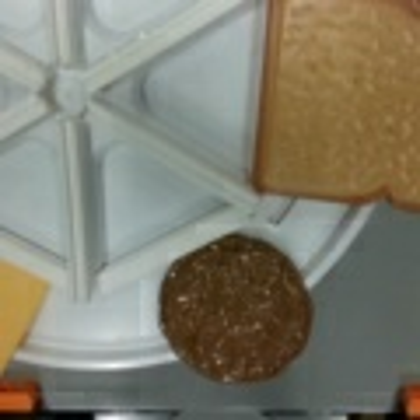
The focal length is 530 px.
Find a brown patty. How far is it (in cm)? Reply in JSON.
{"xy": [236, 320], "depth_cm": 25.1}
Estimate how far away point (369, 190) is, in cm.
21.6
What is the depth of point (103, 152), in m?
0.229
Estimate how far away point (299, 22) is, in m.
0.202
